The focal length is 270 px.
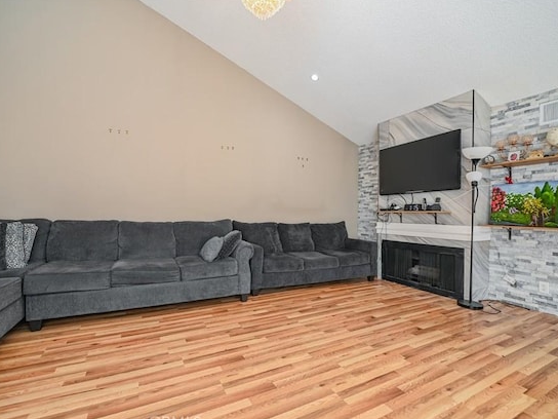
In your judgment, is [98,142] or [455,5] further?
[98,142]

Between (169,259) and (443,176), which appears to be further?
(443,176)

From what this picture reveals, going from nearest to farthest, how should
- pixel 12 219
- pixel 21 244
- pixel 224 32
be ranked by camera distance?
pixel 21 244 → pixel 12 219 → pixel 224 32

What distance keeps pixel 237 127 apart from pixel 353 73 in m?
1.80

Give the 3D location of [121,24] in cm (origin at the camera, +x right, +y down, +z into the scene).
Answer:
(-204, -239, 347)

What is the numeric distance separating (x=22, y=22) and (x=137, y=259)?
3.05m

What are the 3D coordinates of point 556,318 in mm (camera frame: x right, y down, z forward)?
(2815, 1113, 2860)

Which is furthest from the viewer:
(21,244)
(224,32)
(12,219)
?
(224,32)

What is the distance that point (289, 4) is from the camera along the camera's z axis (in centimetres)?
304

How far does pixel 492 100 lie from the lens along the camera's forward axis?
3.42m

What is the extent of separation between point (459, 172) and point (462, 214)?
53 cm

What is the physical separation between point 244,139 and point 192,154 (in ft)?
2.82

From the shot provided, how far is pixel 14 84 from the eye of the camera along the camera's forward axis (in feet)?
9.99

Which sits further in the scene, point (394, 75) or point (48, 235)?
point (394, 75)

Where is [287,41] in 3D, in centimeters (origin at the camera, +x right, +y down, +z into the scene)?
(10, -214, 351)

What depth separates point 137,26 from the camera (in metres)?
3.55

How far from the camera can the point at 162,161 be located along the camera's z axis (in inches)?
146

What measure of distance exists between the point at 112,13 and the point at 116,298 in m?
3.50

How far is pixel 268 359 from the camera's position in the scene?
1907 mm

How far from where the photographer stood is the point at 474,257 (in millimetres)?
3369

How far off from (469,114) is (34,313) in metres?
4.99

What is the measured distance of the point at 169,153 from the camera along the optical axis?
12.3 ft

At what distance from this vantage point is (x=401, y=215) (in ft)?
14.3
